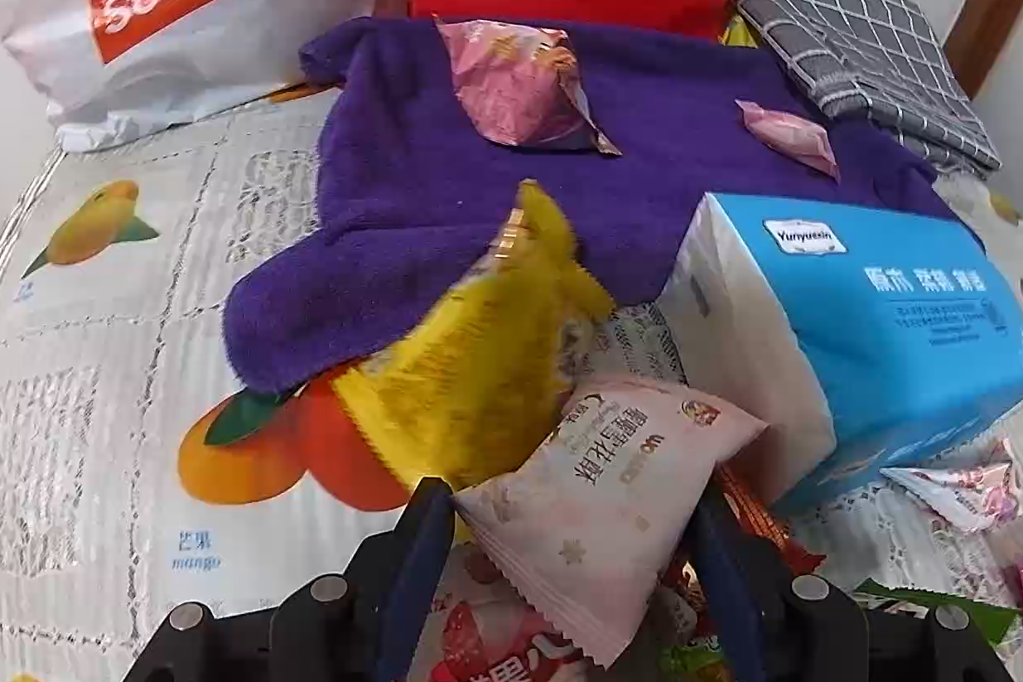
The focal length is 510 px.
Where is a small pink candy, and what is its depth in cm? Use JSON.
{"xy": [785, 133], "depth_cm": 26.5}
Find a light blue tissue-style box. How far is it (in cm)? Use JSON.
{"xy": [873, 335], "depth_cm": 12.1}
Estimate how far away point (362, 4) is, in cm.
24.3
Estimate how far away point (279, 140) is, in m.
0.217
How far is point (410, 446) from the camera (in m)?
0.133
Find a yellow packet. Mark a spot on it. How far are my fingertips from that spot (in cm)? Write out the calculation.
Where the fingertips would meet: at (567, 491), depth ≈ 13.1 cm
Yellow packet: at (459, 399), depth ≈ 11.9 cm
Forward = object depth − fingertip depth = 11.9 − 13.1 = -1.2 cm
Right of the fingertips ≈ -2.6 cm
Down from the fingertips ≈ -2.5 cm
Total distance = √(forward² + right² + down²) = √((-1.2)² + (-2.6)² + (-2.5)²) = 3.8 cm
